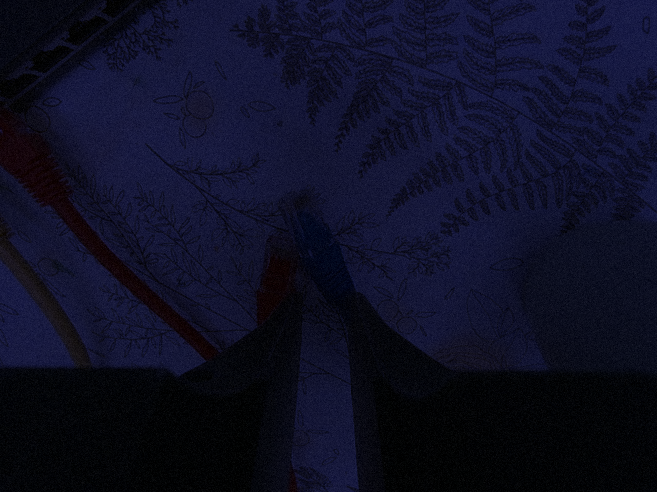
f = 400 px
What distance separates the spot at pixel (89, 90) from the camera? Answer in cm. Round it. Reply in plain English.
I'd say 14 cm.
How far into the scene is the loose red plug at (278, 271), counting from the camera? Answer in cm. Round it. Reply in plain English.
About 15 cm from the camera.
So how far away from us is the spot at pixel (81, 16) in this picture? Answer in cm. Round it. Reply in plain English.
The depth is 11 cm.
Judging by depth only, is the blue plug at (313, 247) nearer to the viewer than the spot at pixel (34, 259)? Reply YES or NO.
YES
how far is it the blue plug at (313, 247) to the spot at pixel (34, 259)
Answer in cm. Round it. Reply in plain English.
They're about 12 cm apart.
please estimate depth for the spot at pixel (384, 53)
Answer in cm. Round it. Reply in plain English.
The camera is 13 cm from the spot at pixel (384, 53).
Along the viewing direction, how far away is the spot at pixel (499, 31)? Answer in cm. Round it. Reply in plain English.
Looks like 13 cm.
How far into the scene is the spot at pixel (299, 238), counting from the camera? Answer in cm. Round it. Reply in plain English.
Roughly 14 cm from the viewpoint.
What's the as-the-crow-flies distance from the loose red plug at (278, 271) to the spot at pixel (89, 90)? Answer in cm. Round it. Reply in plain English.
That's roughly 9 cm.
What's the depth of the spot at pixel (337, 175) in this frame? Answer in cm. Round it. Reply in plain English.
15 cm or so.
